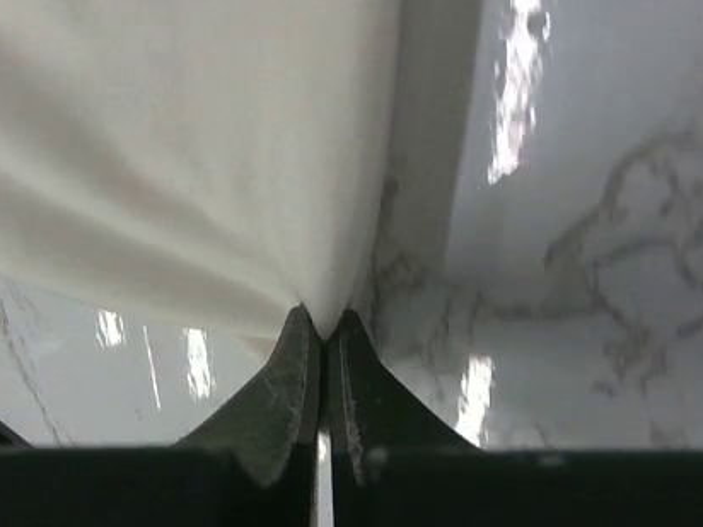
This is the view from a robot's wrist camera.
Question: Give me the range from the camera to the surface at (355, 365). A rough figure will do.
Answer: around 11 centimetres

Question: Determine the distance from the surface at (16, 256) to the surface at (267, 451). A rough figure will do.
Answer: around 15 centimetres

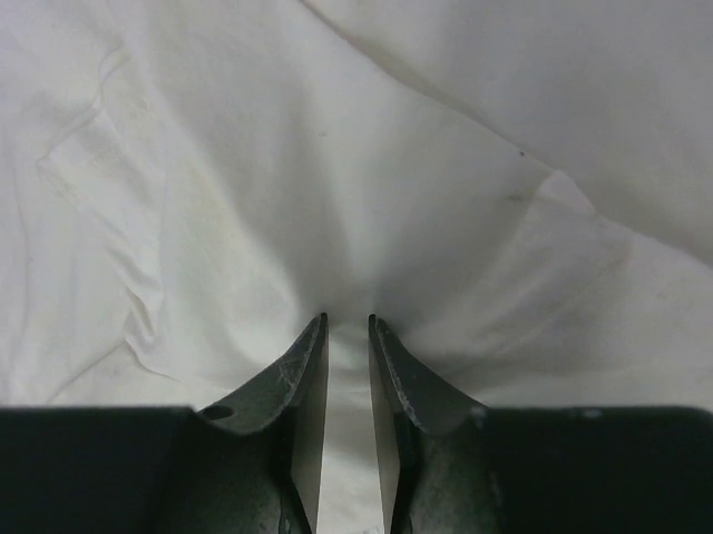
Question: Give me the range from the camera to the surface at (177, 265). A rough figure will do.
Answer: around 19 centimetres

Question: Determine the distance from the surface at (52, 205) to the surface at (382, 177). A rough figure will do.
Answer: around 18 centimetres

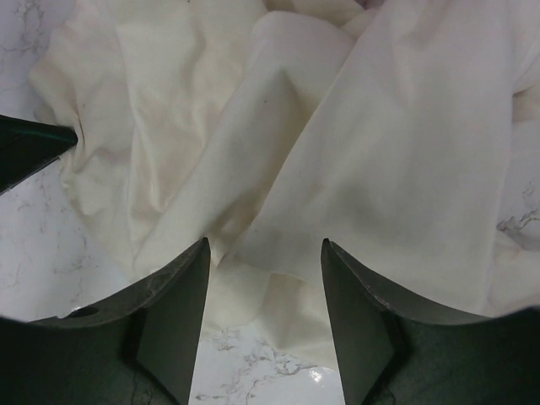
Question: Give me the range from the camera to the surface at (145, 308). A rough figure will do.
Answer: around 8 centimetres

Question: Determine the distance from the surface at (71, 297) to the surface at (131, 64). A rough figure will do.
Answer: around 21 centimetres

